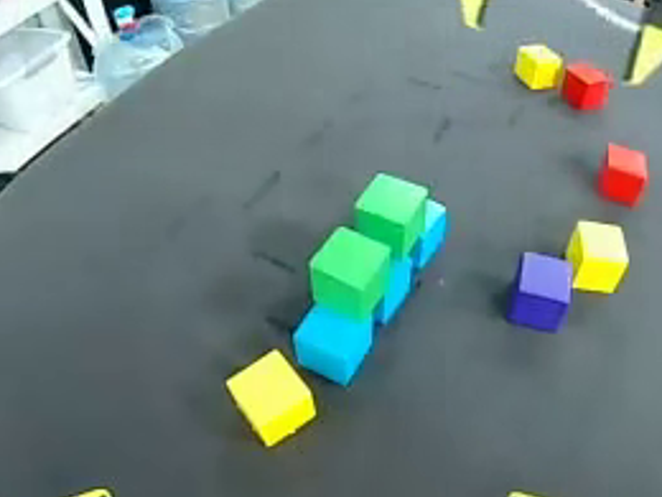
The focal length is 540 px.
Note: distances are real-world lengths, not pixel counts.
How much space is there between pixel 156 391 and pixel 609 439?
24.8 cm

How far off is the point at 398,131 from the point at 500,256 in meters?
0.142

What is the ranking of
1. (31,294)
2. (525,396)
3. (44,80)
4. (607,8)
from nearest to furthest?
(525,396), (31,294), (607,8), (44,80)

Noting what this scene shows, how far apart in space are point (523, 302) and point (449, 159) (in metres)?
0.149

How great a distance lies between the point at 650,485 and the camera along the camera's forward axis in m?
0.224

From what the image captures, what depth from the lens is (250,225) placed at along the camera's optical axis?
0.356 metres

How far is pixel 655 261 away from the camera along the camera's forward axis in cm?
32.1

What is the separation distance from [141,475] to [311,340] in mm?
113

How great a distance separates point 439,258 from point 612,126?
9.28 inches

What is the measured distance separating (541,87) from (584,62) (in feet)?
0.320

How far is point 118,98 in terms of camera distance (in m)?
0.483

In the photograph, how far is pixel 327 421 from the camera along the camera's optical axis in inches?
10.31

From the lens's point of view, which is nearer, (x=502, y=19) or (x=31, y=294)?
(x=31, y=294)

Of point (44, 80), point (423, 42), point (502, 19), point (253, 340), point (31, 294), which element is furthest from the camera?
point (44, 80)

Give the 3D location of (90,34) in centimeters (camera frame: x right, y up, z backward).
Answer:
(-78.9, 73.6, -157.0)

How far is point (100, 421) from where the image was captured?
10.40 inches

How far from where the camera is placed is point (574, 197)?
0.362 m

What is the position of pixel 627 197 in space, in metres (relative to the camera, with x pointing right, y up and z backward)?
(0.217, 0.042, -0.350)

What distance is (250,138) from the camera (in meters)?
0.421

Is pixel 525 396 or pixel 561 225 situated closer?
pixel 525 396

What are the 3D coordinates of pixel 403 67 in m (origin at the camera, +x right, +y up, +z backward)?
(0.069, 0.171, -0.484)

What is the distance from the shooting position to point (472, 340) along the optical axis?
0.289 m

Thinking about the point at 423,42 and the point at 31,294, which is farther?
the point at 423,42
